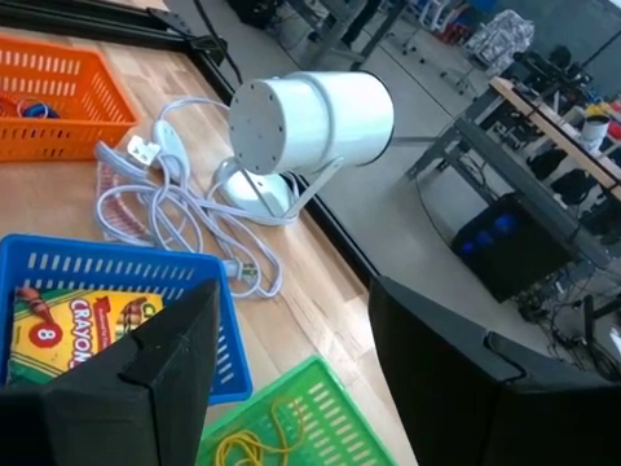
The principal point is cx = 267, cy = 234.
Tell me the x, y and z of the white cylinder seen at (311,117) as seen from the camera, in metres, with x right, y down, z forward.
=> (0.042, -0.104, 0.386)
